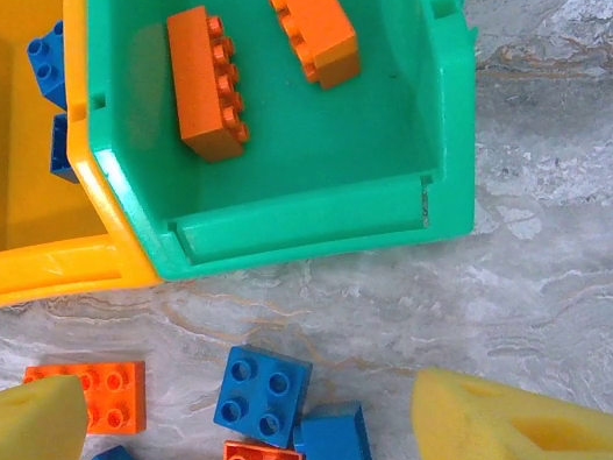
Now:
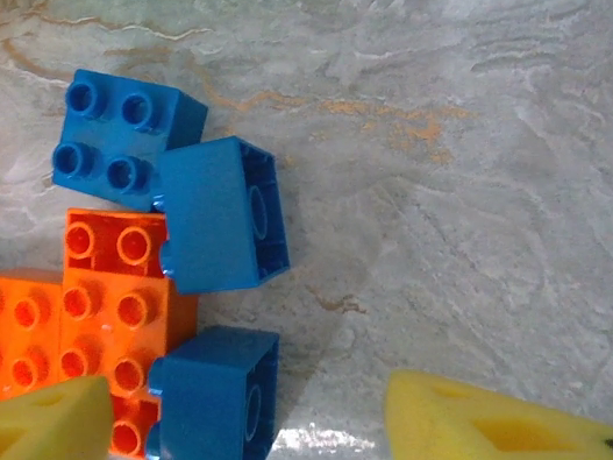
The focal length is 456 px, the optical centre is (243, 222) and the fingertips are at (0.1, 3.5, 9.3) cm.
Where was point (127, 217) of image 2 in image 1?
[269, 451]
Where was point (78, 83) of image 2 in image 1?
[238, 361]
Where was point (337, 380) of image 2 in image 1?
out of view
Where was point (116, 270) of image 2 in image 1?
out of view
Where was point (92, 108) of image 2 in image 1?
[247, 379]
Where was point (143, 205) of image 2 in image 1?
[281, 443]
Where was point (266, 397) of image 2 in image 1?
out of view
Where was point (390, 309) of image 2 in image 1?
out of view
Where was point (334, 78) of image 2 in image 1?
[398, 352]
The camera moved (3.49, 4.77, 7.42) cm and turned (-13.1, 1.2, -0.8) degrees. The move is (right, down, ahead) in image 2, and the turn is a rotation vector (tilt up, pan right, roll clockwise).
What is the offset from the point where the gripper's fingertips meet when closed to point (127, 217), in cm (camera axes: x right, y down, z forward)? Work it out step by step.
In image 1: (269, 451)
Lens distortion: small
Corrected for the turn = (269, 451) rotated by (13.1, -1.2, 0.8) degrees = (255, 332)
Shift in x = 255 − 127 = 128 px
Pixels from centre = 255 − 243 = 12 px
Depth = (focal length × move right − pixels from centre × move ahead) ÷ shift = (456 × 3.49 − 12 × 7.42) ÷ 128 = (1591.44 − 89.04) ÷ 128 = 1502.4 ÷ 128 = 11.7 cm
Right of the camera = (x − centre x) × depth ÷ focal length = (127 − 243) × 11.7 ÷ 456 = -3.0 cm
Down from the camera = (y − centre y) × depth ÷ focal length = (217 − 222) × 11.7 ÷ 456 = -0.1 cm
Offset = (right, down, depth) − fingertips = (-3.0, -0.1, 11.7) − (0.1, 3.5, 9.3) = (-3.1, -3.6, 2.4) cm
Is that point where the fingertips would close? no
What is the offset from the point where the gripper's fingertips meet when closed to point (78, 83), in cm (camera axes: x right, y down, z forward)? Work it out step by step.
In image 1: (238, 361)
Lens distortion: small
Corrected for the turn = (238, 361) rotated by (13.1, -1.2, 0.8) degrees = (228, 253)
Shift in y = 253 − 83 = 170 px
Pixels from centre = 253 − 222 = 31 px
Depth = (focal length × move down − pixels from centre × move ahead) ÷ shift = (456 × 4.77 − 31 × 7.42) ÷ 170 = (2175.12 − 230.02) ÷ 170 = 1945.1 ÷ 170 = 11.4 cm
Right of the camera = (x − centre x) × depth ÷ focal length = (78 − 243) × 11.4 ÷ 456 = -4.1 cm
Down from the camera = (y − centre y) × depth ÷ focal length = (83 − 222) × 11.4 ÷ 456 = -3.5 cm
Offset = (right, down, depth) − fingertips = (-4.1, -3.5, 11.4) − (0.1, 3.5, 9.3) = (-4.2, -7.0, 2.1) cm
Is that point where the fingertips would close? no
